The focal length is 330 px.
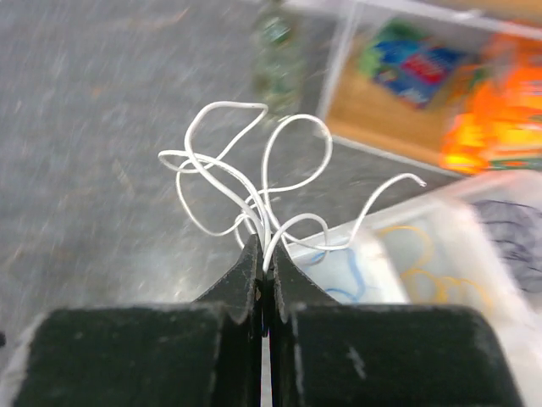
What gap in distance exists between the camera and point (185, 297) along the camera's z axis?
441 mm

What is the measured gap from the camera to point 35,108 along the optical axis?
1.745ft

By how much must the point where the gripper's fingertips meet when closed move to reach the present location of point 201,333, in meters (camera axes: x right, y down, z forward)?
(-0.004, -0.005, -0.116)

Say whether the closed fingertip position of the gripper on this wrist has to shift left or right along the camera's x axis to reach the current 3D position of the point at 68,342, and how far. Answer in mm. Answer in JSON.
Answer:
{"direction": "left", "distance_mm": 18}

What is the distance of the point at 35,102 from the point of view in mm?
536

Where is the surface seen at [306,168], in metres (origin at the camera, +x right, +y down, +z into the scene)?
(0.056, -0.053, 0.492)

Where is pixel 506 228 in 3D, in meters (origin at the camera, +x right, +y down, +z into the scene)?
(0.325, 0.034, 0.450)

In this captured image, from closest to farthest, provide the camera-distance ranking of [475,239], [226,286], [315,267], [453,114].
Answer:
[226,286] → [475,239] → [315,267] → [453,114]

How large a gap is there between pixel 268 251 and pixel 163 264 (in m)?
0.365

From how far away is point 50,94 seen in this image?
21.24 inches

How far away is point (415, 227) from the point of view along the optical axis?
0.455 metres

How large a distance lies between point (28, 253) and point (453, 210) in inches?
22.43

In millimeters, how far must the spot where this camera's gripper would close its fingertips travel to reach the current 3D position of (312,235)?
319

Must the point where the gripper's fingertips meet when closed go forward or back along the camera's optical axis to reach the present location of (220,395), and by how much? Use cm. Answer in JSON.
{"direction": "back", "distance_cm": 10.9}

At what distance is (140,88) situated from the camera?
1.767ft

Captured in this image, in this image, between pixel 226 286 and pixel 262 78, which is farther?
pixel 262 78

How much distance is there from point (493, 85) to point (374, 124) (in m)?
0.153

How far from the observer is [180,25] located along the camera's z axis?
0.576 metres

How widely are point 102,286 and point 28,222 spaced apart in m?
0.152

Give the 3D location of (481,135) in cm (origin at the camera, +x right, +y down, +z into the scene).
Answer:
(27.7, -9.0, 42.8)

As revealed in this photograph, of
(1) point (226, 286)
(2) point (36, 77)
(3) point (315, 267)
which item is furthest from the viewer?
(2) point (36, 77)

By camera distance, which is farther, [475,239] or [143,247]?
[143,247]

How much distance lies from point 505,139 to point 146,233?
18.81 inches

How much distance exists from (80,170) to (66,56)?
22.0 centimetres

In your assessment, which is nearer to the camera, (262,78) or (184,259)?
(262,78)

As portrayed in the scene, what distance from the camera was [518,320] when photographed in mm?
351

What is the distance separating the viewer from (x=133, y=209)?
0.478 m
